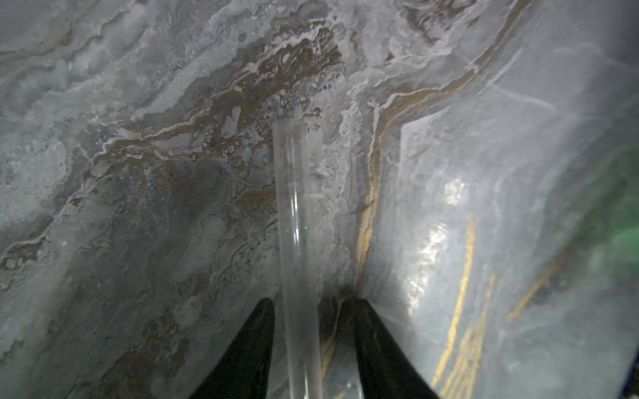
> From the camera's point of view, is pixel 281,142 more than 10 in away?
no
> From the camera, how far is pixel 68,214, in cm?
around 11.7 cm
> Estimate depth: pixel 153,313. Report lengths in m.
around 0.109 m
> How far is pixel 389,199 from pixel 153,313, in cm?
around 12.3 cm
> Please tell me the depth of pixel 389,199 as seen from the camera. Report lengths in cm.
around 9.6 cm
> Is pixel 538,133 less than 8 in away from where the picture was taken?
yes
